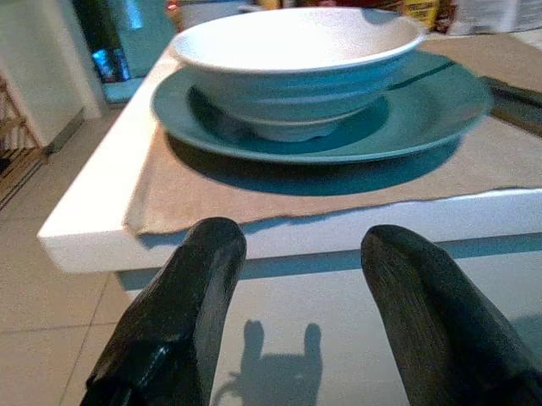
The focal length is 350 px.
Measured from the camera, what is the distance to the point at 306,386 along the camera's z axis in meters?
0.378

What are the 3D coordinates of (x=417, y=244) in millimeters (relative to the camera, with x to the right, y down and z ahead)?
(35, 10, 82)

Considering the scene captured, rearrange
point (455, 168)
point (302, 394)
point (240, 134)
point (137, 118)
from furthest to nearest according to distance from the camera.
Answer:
point (302, 394), point (137, 118), point (240, 134), point (455, 168)

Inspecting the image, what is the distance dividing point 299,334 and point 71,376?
84.8cm

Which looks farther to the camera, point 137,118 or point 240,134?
point 137,118

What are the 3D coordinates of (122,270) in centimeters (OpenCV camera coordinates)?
(-8.8, 3.9, 20.1)

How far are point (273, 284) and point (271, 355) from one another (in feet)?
0.383

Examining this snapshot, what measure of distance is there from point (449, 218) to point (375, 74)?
3.62 inches

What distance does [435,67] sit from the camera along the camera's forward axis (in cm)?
26.9

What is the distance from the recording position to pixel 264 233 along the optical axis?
0.188m

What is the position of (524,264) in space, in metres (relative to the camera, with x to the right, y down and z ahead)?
(0.184, 0.044, 0.248)

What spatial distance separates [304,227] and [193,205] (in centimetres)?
6.3

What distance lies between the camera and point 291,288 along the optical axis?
248mm

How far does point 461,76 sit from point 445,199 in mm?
119

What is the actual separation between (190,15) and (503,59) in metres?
0.335

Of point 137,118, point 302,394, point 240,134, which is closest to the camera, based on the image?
point 240,134

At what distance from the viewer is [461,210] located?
0.633 feet

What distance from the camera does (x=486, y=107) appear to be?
0.198 metres

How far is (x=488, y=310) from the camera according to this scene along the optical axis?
6.2cm

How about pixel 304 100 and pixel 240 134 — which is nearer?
pixel 304 100

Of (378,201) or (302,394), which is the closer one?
(378,201)

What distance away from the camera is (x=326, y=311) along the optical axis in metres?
0.275

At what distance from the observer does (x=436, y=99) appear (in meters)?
0.247
